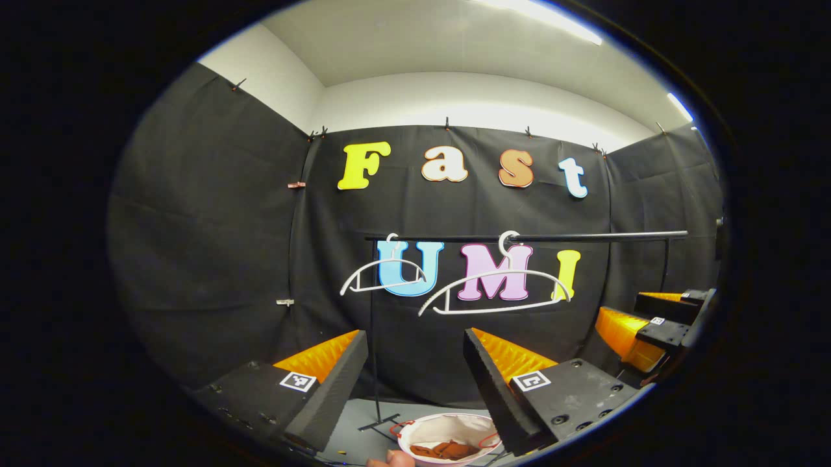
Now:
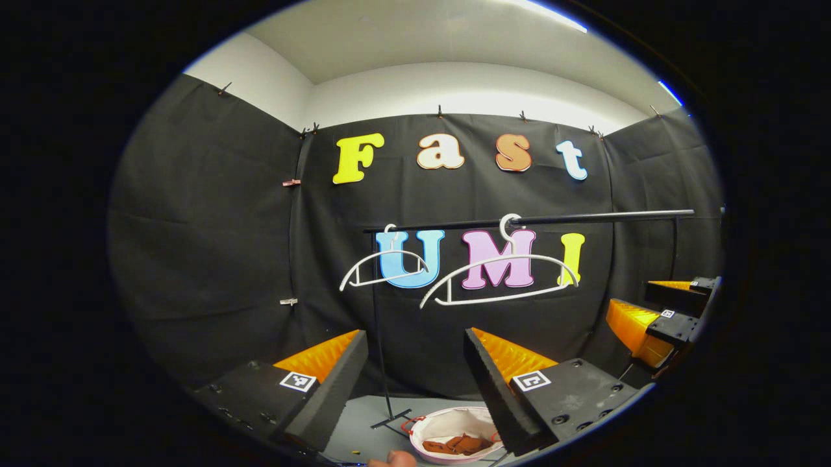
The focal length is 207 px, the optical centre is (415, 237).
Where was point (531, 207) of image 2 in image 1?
[530, 222]
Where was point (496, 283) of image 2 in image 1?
[491, 295]
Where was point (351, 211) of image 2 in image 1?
[354, 217]
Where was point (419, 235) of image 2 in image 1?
[419, 245]
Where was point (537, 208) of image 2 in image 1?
[535, 224]
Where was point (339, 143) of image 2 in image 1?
[346, 148]
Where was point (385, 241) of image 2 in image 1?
[386, 250]
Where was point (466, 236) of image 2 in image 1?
[465, 249]
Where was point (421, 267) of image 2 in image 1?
[419, 276]
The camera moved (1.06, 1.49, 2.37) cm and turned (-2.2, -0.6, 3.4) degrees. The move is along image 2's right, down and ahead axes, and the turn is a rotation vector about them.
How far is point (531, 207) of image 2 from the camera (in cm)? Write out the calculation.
Match in image 1: (530, 222)
Lens distortion: too large to triangulate
Estimated depth ≈ 87.5 cm
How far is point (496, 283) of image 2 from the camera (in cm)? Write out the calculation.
Match in image 1: (491, 295)
Lens distortion: too large to triangulate
Estimated depth ≈ 93.5 cm
